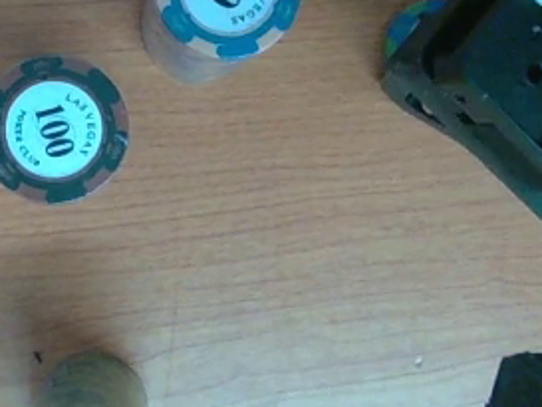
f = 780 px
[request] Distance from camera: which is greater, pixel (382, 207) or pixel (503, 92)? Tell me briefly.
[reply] I'd go with pixel (382, 207).
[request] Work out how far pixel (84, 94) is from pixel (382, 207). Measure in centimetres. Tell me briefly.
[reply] Estimated: 13 cm.
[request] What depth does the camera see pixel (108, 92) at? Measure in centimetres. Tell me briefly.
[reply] 20 cm.
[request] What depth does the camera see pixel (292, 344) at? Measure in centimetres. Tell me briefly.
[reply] Somewhere near 29 cm.
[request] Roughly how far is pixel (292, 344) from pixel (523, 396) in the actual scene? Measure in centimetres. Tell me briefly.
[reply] 20 cm
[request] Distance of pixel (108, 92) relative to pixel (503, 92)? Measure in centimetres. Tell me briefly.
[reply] They're about 10 cm apart.
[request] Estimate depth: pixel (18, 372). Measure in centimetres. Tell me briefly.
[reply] Approximately 27 cm.
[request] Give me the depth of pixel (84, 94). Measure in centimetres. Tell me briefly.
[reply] Somewhere near 20 cm.
